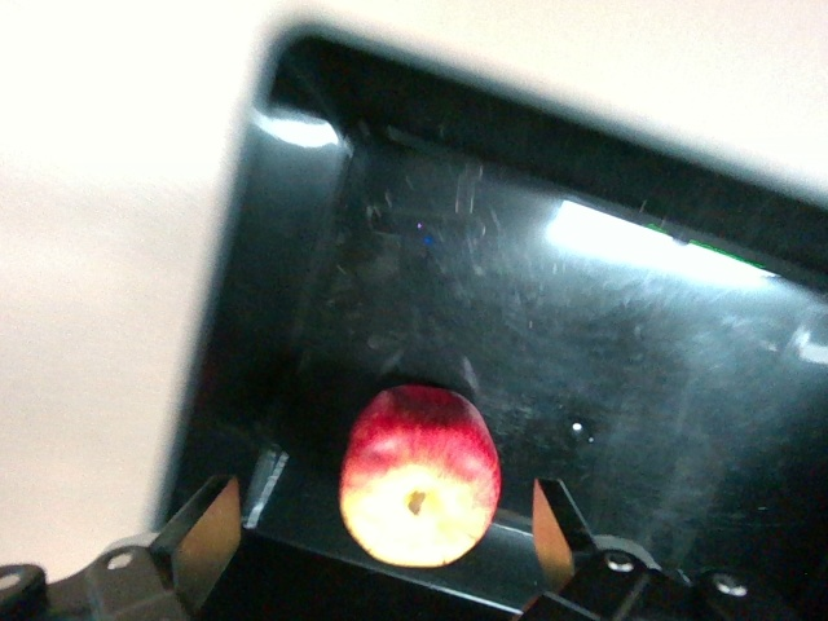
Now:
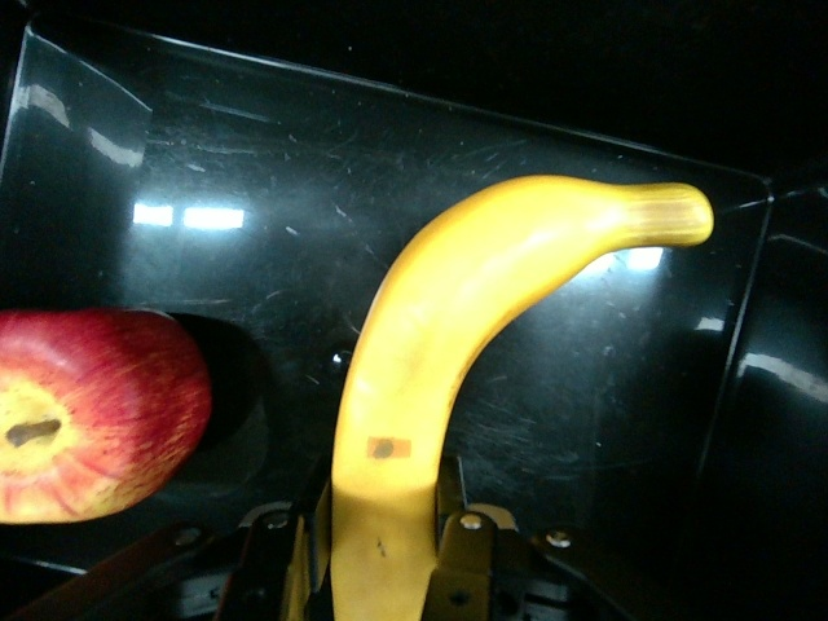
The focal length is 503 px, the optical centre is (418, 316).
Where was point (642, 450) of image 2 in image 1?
[796, 516]
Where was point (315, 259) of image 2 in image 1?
[565, 351]
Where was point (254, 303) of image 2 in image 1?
[511, 380]
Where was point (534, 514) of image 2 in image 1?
[703, 553]
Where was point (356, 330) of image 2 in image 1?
[589, 408]
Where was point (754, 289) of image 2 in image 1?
out of view
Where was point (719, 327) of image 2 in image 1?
out of view
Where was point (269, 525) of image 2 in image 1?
on the gripper
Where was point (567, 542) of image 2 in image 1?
on the gripper
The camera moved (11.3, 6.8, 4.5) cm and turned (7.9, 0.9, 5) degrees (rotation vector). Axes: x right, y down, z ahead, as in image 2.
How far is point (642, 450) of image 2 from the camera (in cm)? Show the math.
Match in image 1: (796, 516)
Lens distortion: small
Corrected for the turn = (796, 516) rotated by (-7.9, -0.9, -5) degrees = (827, 562)
Parallax in x = 827 - 642 = 185 px
Pixels from centre = 827 - 418 = 409 px
Depth = (focal length · move right - pixels from centre · move ahead) / parallax = (503 · 11.3 - 409 · 4.5) / 185 = (5683.9 - 1840.5) / 185 = 3843.4 / 185 = 20.8 cm
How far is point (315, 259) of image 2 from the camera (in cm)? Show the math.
Match in image 1: (565, 351)
Lens distortion: small
Corrected for the turn = (565, 351) rotated by (-7.9, -0.9, -5) degrees = (565, 408)
Parallax in x = 565 - 315 = 250 px
Pixels from centre = 565 - 418 = 147 px
Depth = (focal length · move right - pixels from centre · move ahead) / parallax = (503 · 11.3 - 147 · 4.5) / 250 = (5683.9 - 661.5) / 250 = 5022.4 / 250 = 20.1 cm
